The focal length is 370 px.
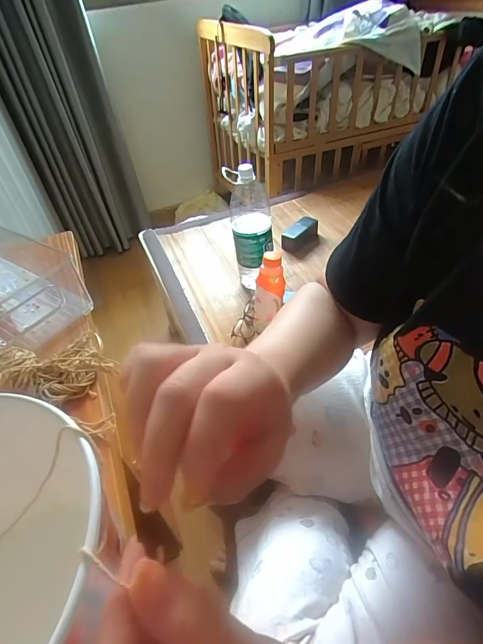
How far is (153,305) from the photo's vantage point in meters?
1.623

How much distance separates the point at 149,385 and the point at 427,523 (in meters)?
0.270

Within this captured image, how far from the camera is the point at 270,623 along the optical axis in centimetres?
37.2

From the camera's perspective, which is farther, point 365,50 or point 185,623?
point 365,50

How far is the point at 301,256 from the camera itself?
1.108 meters

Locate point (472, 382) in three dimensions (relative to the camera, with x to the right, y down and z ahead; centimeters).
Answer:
(17.3, 4.5, 27.8)

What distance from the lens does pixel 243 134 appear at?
1.444 metres

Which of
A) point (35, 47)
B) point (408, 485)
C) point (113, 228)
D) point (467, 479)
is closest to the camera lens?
point (467, 479)

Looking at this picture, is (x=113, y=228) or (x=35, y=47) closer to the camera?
(x=35, y=47)

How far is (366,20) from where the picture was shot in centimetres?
117.2

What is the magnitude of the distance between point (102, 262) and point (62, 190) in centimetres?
35.8

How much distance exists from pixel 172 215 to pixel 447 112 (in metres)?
1.955

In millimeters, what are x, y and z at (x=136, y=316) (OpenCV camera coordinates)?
(-437, -23, 1551)

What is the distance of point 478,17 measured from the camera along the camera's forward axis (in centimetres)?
124.3

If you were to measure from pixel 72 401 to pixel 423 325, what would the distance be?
32.5 cm

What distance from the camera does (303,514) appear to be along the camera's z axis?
1.617 feet

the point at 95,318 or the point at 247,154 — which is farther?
the point at 247,154

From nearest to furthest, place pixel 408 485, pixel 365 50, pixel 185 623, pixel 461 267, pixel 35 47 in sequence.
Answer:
pixel 185 623, pixel 461 267, pixel 408 485, pixel 365 50, pixel 35 47

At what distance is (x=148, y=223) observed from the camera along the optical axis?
2.050 metres

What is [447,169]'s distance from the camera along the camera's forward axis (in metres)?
0.250

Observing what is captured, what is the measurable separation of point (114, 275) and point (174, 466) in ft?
5.377

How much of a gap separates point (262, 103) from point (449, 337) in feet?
3.983

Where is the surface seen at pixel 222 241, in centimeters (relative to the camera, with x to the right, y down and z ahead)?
(-6.0, -26.0, 120.0)
